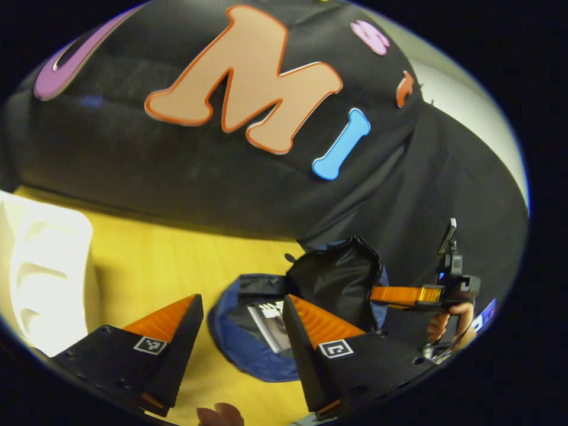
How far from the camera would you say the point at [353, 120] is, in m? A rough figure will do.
Approximately 0.50 m

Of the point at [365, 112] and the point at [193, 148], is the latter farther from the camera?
No

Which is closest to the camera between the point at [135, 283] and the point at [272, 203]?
The point at [135, 283]

